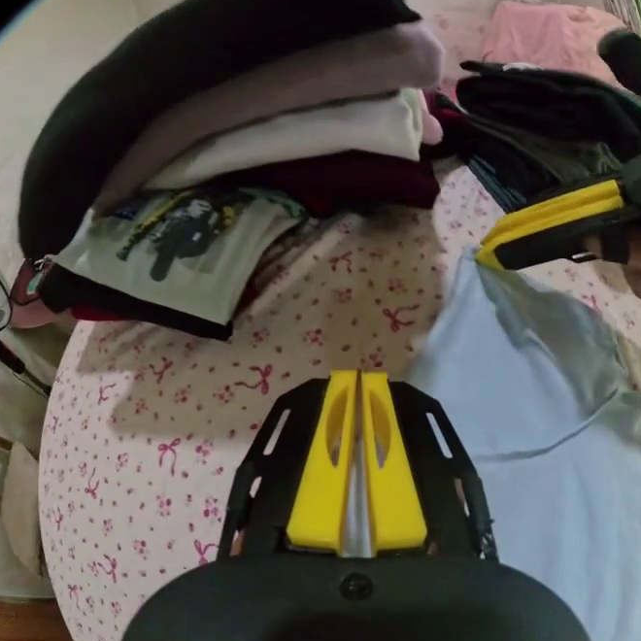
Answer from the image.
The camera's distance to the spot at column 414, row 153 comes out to 17.4 centimeters.
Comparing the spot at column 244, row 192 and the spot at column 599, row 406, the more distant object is the spot at column 244, row 192.
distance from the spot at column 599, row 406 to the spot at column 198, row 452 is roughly 33.1 centimeters
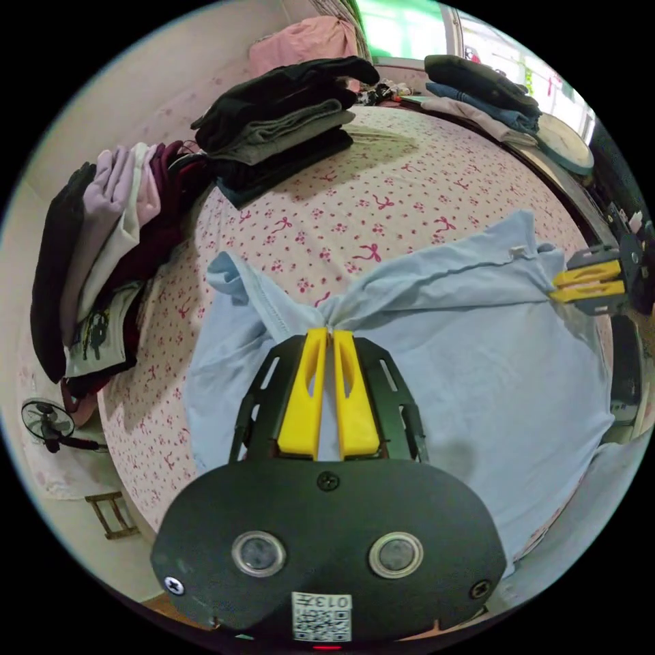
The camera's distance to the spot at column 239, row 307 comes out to 22.0 centimeters.
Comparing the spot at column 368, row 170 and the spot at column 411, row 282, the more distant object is the spot at column 368, row 170.
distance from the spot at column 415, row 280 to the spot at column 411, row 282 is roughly 0.5 centimeters
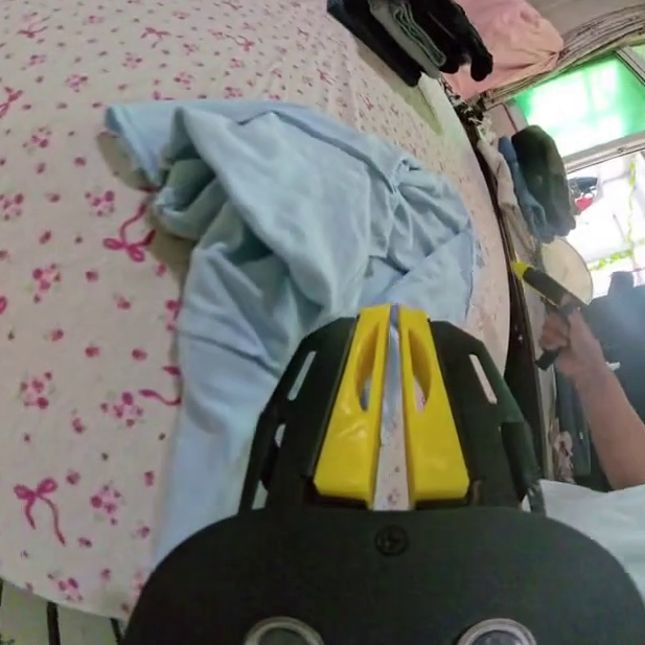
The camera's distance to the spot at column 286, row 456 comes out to 7.1 centimeters.
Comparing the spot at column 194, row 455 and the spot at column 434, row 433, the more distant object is the spot at column 194, row 455.
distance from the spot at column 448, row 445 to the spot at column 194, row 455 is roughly 15.3 centimeters
